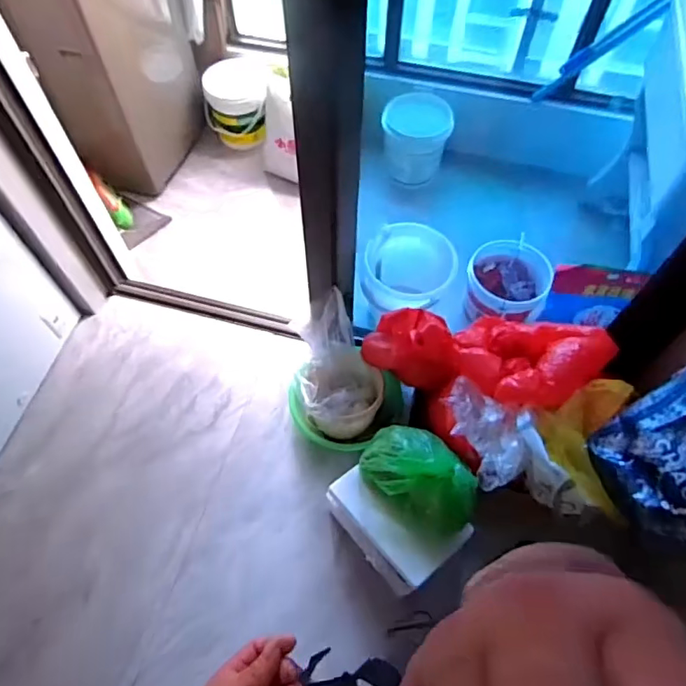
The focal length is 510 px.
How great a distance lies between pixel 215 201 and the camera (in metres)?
2.082

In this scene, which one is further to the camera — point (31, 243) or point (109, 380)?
point (109, 380)

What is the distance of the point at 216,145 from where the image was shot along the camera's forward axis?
225.0 centimetres

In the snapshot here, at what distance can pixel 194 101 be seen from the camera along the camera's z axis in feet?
7.022

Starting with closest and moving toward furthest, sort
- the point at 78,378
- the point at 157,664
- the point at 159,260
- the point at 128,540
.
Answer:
the point at 157,664 < the point at 128,540 < the point at 78,378 < the point at 159,260

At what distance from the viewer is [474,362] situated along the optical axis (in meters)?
1.288

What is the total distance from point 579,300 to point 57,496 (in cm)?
166.0

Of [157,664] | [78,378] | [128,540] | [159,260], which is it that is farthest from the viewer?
[159,260]

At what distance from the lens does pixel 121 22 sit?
168.4 centimetres

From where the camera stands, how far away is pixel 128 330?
1.744 m

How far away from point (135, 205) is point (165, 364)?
0.710 meters

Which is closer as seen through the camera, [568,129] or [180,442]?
[180,442]

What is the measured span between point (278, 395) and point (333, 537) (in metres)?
0.469

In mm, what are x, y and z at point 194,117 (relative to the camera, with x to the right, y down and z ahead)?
(-615, -929, 2164)

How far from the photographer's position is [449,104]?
196.2 cm

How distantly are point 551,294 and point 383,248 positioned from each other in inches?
21.40

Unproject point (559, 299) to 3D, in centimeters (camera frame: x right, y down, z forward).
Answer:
(65.2, -12.9, 156.1)

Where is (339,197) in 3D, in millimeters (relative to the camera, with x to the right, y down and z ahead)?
(-9, -330, 1189)

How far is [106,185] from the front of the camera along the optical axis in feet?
6.309

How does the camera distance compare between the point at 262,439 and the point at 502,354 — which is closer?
the point at 502,354

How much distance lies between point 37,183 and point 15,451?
0.794 metres

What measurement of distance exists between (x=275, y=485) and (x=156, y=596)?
0.427 meters

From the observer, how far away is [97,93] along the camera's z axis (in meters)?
1.734
